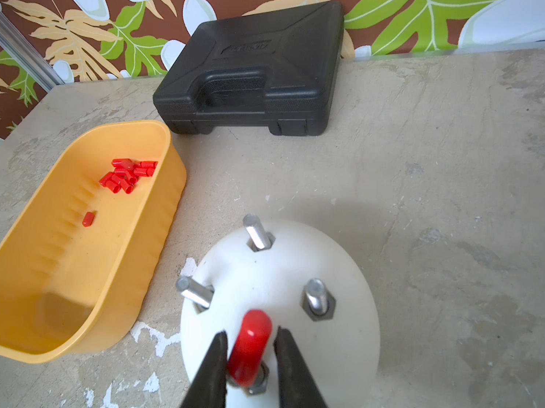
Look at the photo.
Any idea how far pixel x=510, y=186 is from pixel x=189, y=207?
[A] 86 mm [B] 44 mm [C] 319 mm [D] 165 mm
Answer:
[C] 319 mm
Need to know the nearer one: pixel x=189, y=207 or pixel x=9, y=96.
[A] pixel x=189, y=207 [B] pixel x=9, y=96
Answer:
[A] pixel x=189, y=207
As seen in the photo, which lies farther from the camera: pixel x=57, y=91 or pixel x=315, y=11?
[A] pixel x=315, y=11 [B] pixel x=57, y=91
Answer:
[B] pixel x=57, y=91
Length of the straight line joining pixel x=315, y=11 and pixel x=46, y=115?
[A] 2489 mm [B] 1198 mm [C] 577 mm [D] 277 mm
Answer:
[C] 577 mm
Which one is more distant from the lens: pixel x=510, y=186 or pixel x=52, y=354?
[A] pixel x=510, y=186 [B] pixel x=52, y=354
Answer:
[A] pixel x=510, y=186
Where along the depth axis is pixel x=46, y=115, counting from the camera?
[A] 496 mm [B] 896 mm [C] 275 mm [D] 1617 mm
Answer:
[A] 496 mm
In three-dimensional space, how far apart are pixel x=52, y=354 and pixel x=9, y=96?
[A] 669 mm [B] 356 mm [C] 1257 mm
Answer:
[A] 669 mm
